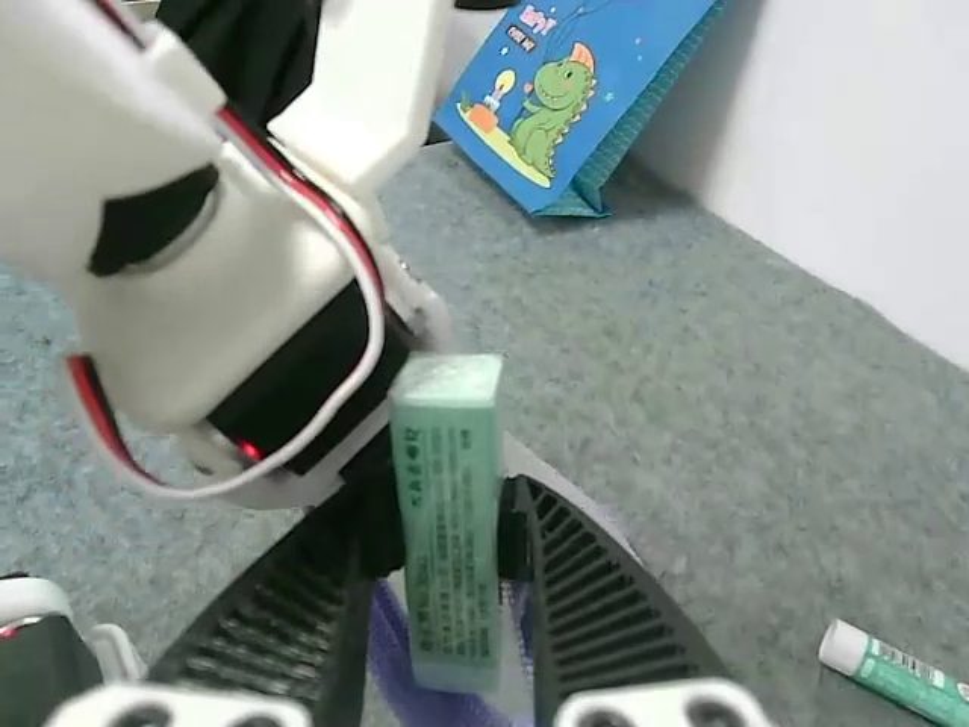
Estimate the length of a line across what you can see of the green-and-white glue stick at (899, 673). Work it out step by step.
True span ≈ 2.0 cm
Endpoints: (887, 697), (909, 654)
Apparent span = sqrt((909 - 887)^2 + (697 - 654)^2) = 48 px
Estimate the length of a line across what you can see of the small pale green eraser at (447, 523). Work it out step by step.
True span ≈ 1.6 cm
Endpoints: (403, 523), (495, 523)
Apparent span = 495 - 403 = 92 px
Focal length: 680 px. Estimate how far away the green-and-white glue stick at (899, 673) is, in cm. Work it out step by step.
Distance = focal length * true span / apparent span = 680 * 2.0 / 48 = 28.3 cm
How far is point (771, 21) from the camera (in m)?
0.49
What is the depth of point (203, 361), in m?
0.12
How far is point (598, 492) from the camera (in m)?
0.35
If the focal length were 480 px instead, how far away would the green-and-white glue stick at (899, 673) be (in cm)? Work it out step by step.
Distance = focal length * true span / apparent span = 480 * 2.0 / 48 = 20.0 cm
